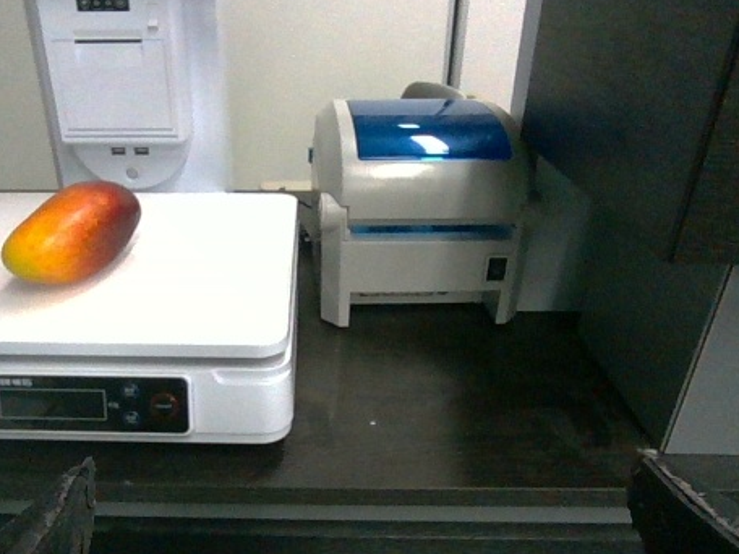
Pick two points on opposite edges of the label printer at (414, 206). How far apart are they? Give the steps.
Physical span ≈ 16.9 cm
Endpoints: (320, 211), (531, 202)
Span in the image = √((531 - 320)² + (211 - 202)²) = 211 px
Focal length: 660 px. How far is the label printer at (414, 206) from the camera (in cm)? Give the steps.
Depth = focal length · physical span / span in the image = 660 · 16.9 / 211 = 52.9 cm
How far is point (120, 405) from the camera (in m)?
0.395
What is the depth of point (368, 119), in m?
0.551
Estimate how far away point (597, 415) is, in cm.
46.7
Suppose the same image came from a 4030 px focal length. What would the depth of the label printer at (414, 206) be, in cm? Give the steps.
Depth = focal length · physical span / span in the image = 4030 · 16.9 / 211 = 322.8 cm
